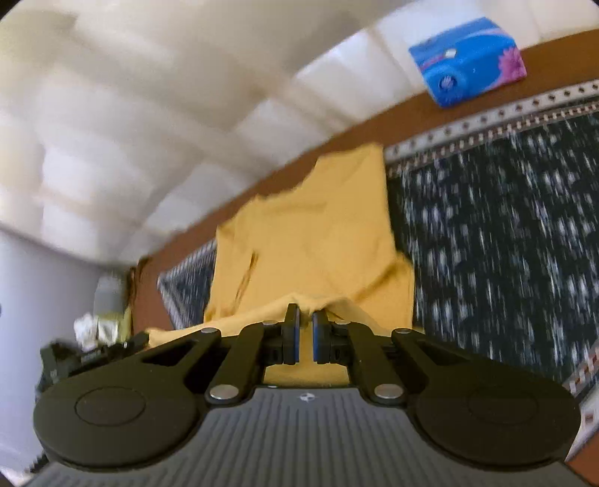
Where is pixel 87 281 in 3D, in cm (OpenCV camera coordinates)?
(-89.9, 14.8, 89.4)

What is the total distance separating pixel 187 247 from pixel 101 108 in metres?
0.396

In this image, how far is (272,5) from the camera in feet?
0.842

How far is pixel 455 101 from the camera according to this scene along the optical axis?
0.261m

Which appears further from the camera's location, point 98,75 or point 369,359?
point 98,75

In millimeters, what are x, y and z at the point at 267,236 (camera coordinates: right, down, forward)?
(-55, -14, 410)

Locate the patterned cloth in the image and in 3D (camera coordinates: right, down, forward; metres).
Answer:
(504, 233), at (0.166, -0.010, 0.189)

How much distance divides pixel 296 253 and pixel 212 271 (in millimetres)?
228

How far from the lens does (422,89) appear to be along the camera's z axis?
330mm

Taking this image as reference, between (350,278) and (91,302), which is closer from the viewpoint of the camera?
(350,278)

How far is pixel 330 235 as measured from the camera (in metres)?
0.315

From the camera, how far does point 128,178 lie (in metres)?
0.514

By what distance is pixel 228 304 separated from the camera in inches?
16.14

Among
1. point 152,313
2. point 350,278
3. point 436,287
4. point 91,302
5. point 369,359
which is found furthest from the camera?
point 91,302

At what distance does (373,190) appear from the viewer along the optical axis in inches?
11.52

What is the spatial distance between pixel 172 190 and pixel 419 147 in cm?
50.6

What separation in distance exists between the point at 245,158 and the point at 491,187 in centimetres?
40.8

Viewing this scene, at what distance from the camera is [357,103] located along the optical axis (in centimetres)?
37.6
